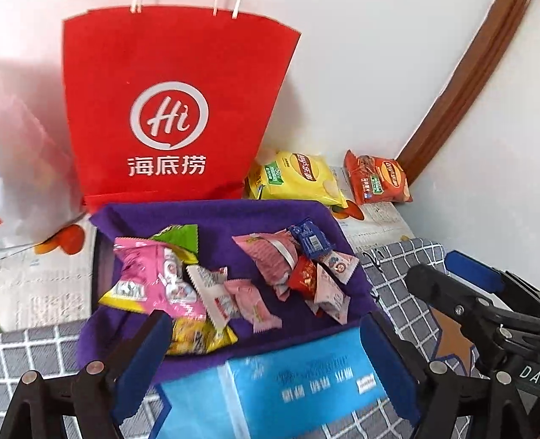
depth from camera for the red packet at (302, 279) 306 millimetres
What is the distance between the camera and the green packet at (182, 239)? 270 millimetres
Judging from the image, how far is the surface at (76, 61) from the blue packet at (310, 237)? 342 millimetres
Measure the straight-line distance from the large pink crinkled packet at (152, 277) to the yellow chip bag at (299, 179). 289 millimetres
Tell me if the blue packet at (310, 237) is beyond 180 millimetres from the camera. Return a boolean. true
When you look at this picture and think about how far things are from the camera, which would you say is nearer, the pink pillow packet at (271, 255) or the large pink crinkled packet at (152, 277)? the large pink crinkled packet
What's the camera's distance to the orange chip bag at (377, 177)? 533 millimetres
How far does the camera sit from the purple cloth-lined tray at (229, 213)? 363 millimetres
